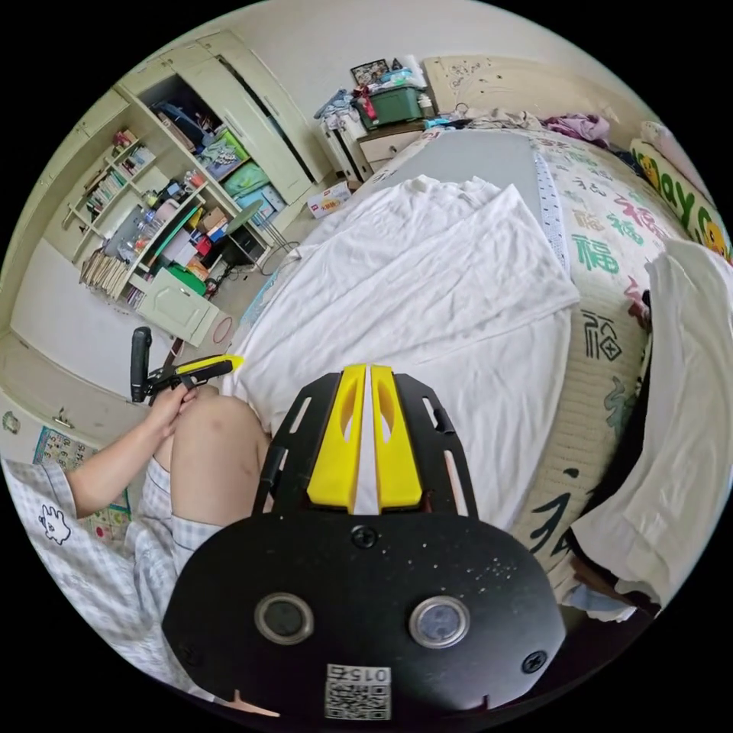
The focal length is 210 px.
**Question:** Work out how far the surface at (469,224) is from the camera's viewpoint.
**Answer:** 13.4 inches

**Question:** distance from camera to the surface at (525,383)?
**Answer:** 8.6 inches

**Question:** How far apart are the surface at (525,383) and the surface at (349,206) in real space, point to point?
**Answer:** 30.9 inches

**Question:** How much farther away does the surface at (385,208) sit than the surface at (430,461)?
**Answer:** 15.8 inches

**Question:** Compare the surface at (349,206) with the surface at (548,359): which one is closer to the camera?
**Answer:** the surface at (548,359)

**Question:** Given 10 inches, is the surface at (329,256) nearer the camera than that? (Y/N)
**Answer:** N

